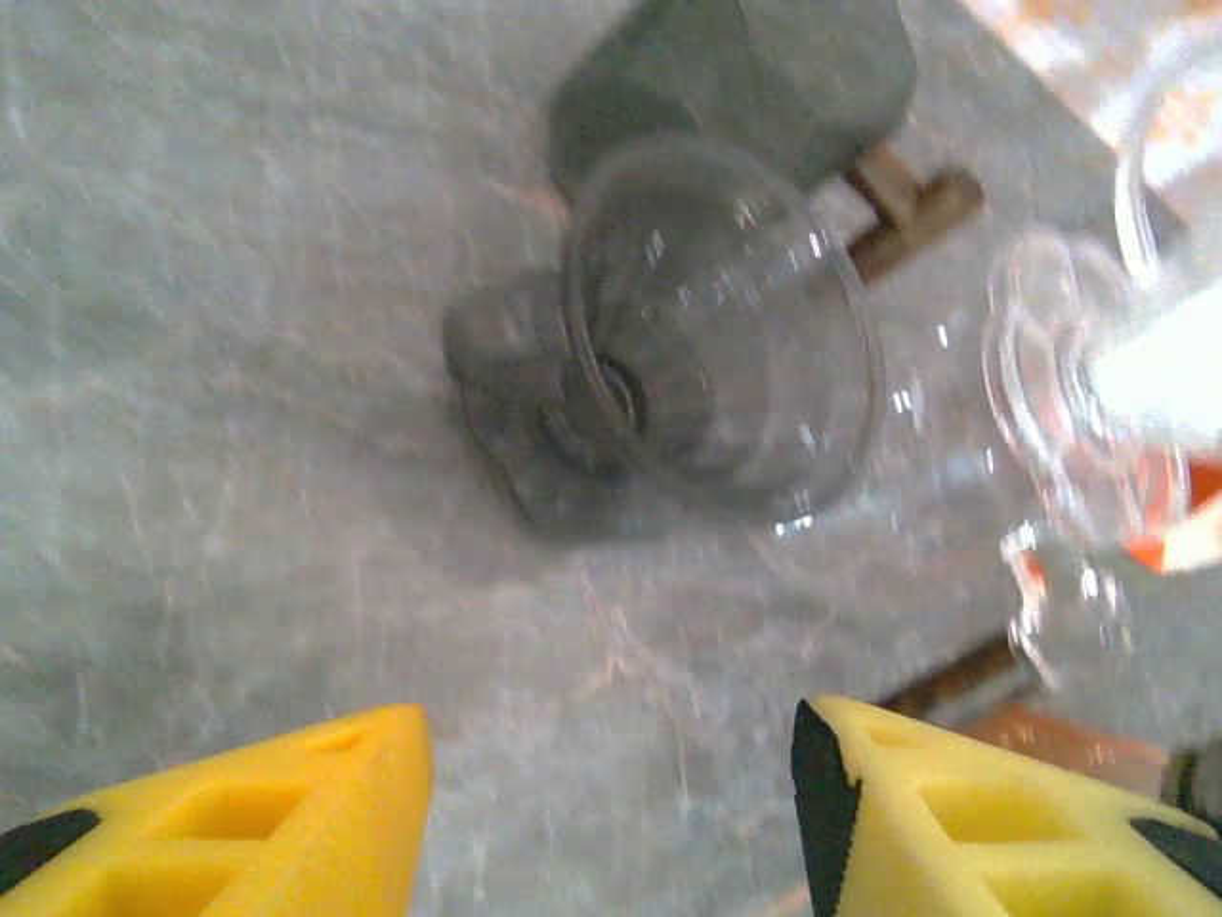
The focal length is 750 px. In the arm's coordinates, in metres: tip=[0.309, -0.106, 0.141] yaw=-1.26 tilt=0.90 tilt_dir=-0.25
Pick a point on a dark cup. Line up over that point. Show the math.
Dark cup: at (736, 77)
Spot straight below the gripper: (343, 705)
Error right in the image ≈ 0.069 m
Error up in the image ≈ 0.167 m
Image right, in the arm's axes = (cos(yaw), sin(yaw)) = (cos(-1.26), sin(-1.26)) = (0.306, -0.952)
Image up, in the arm's axes = (-sin(yaw), cos(yaw)) = (0.952, 0.306)
Move = error right × image right + error up × image up = 0.069 × (0.306, -0.952) + 0.167 × (0.952, 0.306) = (0.180, -0.015) m
Target = tip + move = (0.309, -0.106) + (0.180, -0.015) = (0.489, -0.121) m
Distance to move = √(0.180² + (-0.015)²) = 0.181 m
Lined up to begin with (within 0.02 m)? 0.181 ≥ 0.02, so no
